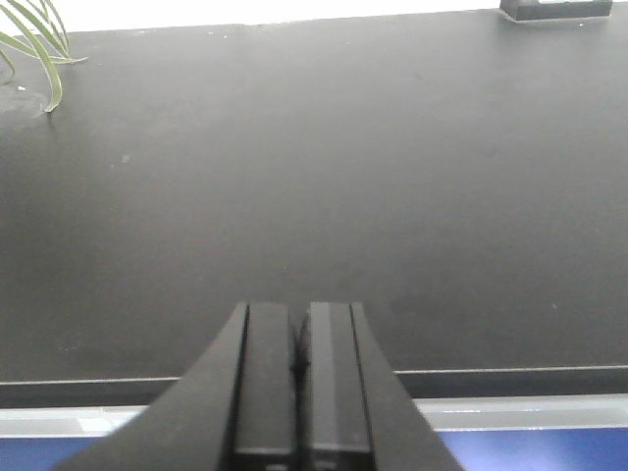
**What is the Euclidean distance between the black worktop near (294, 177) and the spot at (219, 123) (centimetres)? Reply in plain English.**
The Euclidean distance from the black worktop near (294, 177) to the spot at (219, 123) measures 14 cm.

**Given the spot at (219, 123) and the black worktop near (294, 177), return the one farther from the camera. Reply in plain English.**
Of the spot at (219, 123) and the black worktop near (294, 177), the camera is farther from the spot at (219, 123).

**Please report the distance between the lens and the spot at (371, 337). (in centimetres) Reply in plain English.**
The z-distance from the camera to the spot at (371, 337) is 10 cm.

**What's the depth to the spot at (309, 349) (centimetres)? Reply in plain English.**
Seen from the camera, the spot at (309, 349) lies at a depth of 10 cm.

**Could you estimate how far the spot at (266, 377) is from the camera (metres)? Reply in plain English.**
The estimated depth of the spot at (266, 377) from the camera is 0.09 m.

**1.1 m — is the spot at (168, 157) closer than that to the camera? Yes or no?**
Yes

